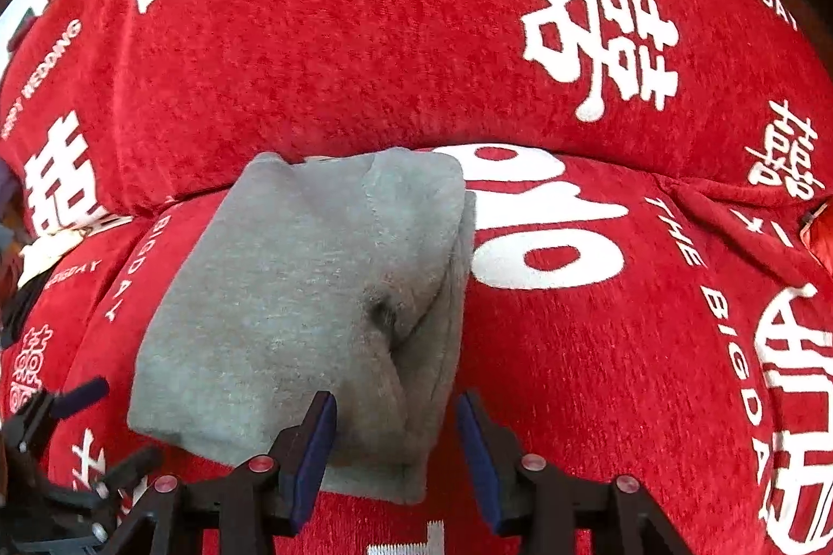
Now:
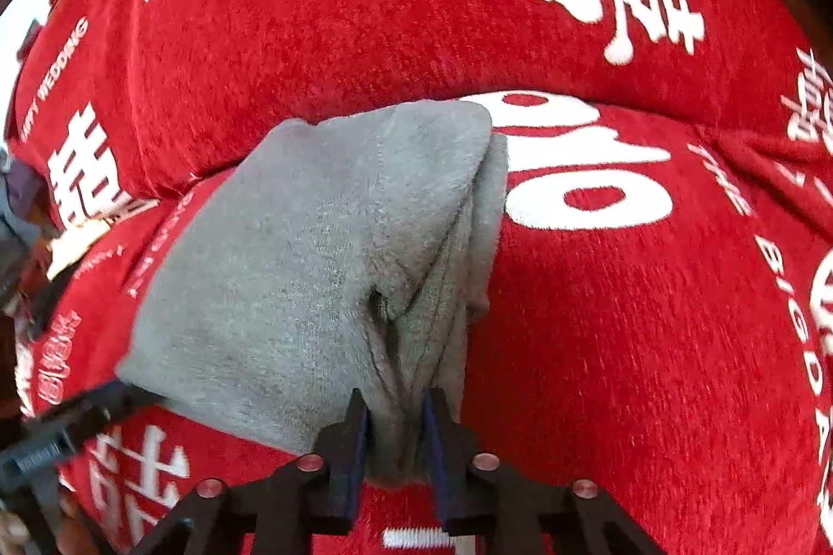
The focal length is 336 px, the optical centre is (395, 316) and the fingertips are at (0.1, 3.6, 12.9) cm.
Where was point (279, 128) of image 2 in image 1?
[262, 168]
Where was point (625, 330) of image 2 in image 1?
[570, 381]
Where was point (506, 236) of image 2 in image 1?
[470, 295]
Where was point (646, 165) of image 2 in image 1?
[603, 222]
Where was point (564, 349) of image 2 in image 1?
[514, 398]
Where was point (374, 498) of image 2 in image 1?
[358, 518]
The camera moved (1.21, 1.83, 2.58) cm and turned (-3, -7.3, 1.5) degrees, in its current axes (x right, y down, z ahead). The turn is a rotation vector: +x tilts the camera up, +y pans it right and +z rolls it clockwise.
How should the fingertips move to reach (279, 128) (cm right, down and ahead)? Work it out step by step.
Same point in image 1: (262, 168)
Lens distortion: too large to triangulate
Estimated depth ≈ 25.4 cm
Right of the camera ≈ -10.5 cm
Down from the camera ≈ -16.9 cm
From the fingertips = (right, down, depth) - fingertips = (-10.5, -16.9, 25.4) - (0.1, 3.6, 12.9) = (-10.6, -20.5, 12.5) cm
Between the fingers? no
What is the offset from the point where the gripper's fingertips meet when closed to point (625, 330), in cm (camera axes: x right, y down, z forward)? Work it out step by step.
Same point in image 1: (570, 381)
Lens distortion: too large to triangulate
Estimated depth ≈ 12.9 cm
Right of the camera ≈ 10.7 cm
Down from the camera ≈ 0.6 cm
From the fingertips = (right, down, depth) - fingertips = (10.7, 0.6, 12.9) - (0.1, 3.6, 12.9) = (10.6, -3.0, 0.0) cm
Between the fingers? no
